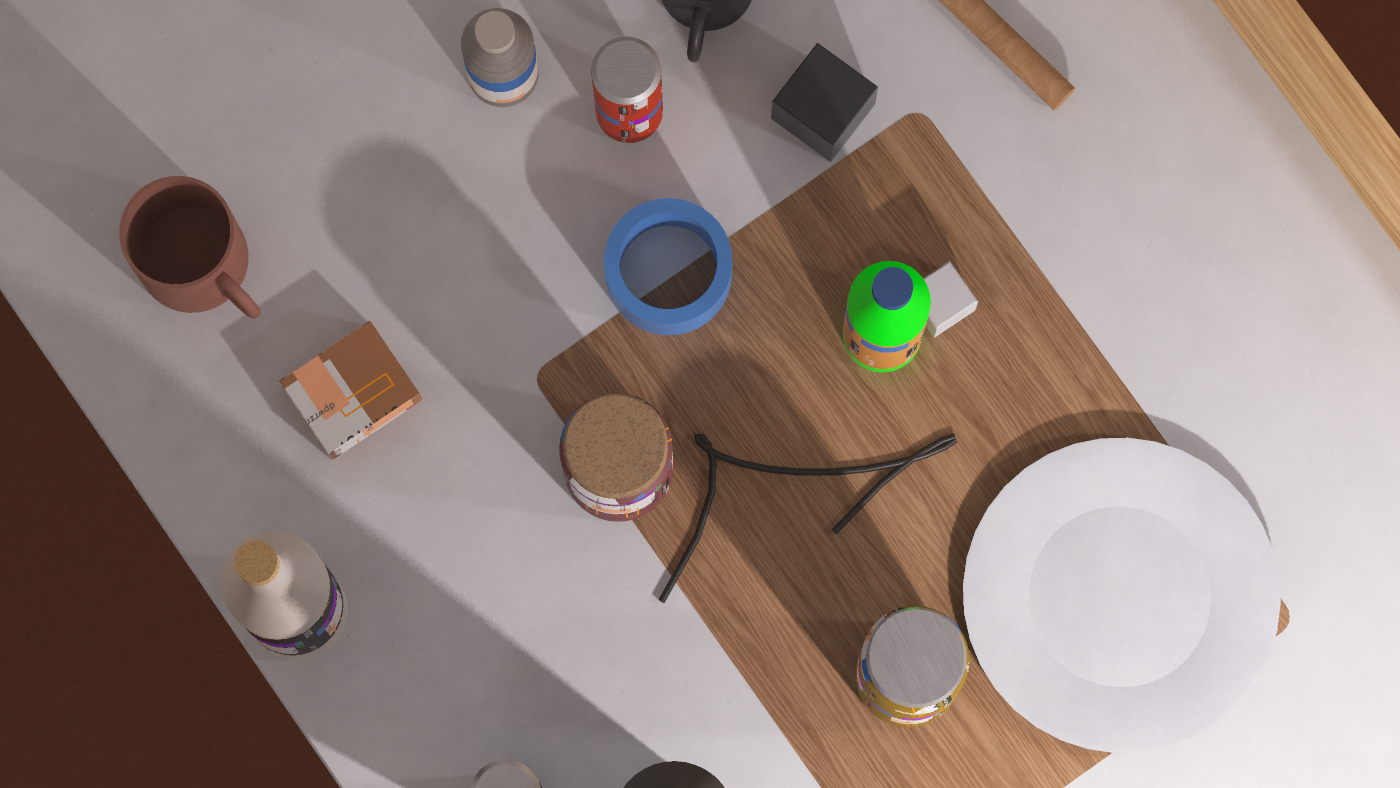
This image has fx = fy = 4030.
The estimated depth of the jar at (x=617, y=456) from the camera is three hundred centimetres.
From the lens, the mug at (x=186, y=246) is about three hundred fifteen centimetres away.
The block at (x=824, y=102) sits three hundred eleven centimetres from the camera.
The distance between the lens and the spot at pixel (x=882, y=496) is three hundred twelve centimetres.
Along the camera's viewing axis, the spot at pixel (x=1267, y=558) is three hundred nine centimetres out.
